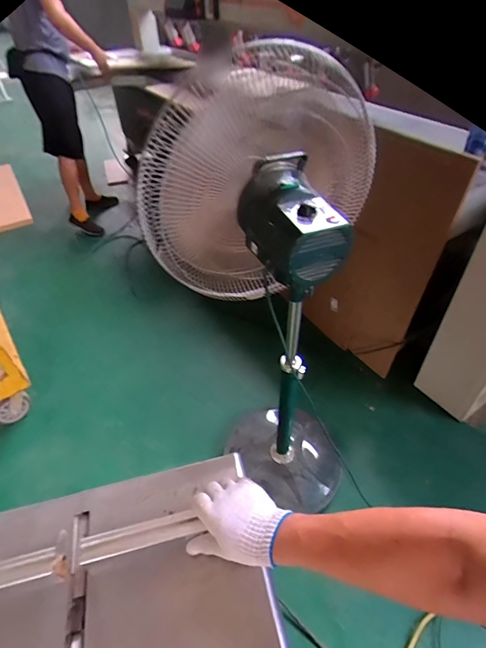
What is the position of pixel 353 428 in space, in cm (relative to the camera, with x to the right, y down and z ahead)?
(45.2, 42.5, 153.8)

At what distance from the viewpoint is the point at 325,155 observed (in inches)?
33.60

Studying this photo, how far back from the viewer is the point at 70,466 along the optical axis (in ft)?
4.92

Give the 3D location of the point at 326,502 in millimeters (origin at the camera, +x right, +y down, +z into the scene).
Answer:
(301, 644, 1363)

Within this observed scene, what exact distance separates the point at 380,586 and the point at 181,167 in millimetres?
653

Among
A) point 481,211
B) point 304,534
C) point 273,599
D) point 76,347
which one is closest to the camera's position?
point 304,534

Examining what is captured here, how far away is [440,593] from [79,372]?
2046 mm

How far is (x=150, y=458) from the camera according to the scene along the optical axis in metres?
1.54

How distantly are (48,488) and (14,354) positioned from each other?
1.916ft

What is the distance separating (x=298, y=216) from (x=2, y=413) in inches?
61.11

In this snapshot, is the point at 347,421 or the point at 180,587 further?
the point at 347,421

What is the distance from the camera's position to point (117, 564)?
552 millimetres

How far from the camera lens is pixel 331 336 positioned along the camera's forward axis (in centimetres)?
241.5

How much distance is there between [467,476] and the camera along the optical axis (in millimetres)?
1439

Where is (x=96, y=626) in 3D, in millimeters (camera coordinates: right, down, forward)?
(-200, 413, 517)

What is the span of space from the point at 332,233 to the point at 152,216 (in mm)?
332

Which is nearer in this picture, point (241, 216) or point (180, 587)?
point (180, 587)

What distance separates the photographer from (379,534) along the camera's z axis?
16.20 inches

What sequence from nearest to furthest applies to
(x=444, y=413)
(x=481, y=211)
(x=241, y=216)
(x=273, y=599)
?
(x=273, y=599)
(x=241, y=216)
(x=481, y=211)
(x=444, y=413)

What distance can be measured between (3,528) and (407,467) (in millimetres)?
1409

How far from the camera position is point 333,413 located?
1538 millimetres

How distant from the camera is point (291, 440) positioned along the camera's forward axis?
1.60m

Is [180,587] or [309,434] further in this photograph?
[309,434]
